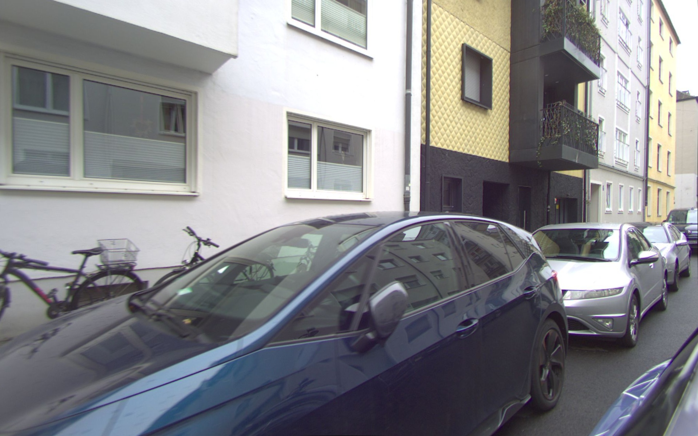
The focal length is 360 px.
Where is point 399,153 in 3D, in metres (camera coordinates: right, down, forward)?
(1.17, -1.23, 7.64)

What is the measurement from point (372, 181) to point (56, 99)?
226 inches

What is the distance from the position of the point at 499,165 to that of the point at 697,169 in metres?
47.8

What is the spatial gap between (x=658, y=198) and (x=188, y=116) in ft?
107

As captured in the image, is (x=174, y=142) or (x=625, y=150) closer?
(x=174, y=142)

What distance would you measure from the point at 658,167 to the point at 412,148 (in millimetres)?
27745

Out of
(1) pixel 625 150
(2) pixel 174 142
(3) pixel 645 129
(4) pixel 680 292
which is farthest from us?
(3) pixel 645 129

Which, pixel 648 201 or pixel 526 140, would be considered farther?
pixel 648 201

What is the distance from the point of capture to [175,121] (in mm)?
5553

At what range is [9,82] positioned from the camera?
149 inches

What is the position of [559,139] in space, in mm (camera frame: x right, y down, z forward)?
(5985, -1990, 10024)

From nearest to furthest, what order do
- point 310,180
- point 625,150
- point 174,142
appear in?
point 174,142
point 310,180
point 625,150

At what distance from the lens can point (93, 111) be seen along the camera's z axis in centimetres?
693

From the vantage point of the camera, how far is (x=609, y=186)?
17887mm

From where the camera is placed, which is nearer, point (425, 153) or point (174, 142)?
point (174, 142)

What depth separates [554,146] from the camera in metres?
10.0

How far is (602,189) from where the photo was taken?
17.5 metres

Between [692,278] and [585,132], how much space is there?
459 cm

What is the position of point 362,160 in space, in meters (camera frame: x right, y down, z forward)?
(0.36, -1.05, 7.28)

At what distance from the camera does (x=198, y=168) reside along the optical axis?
496 centimetres

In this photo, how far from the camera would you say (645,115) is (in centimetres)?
2312

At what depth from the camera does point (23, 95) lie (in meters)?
6.00

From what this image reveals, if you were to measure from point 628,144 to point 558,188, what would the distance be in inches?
409
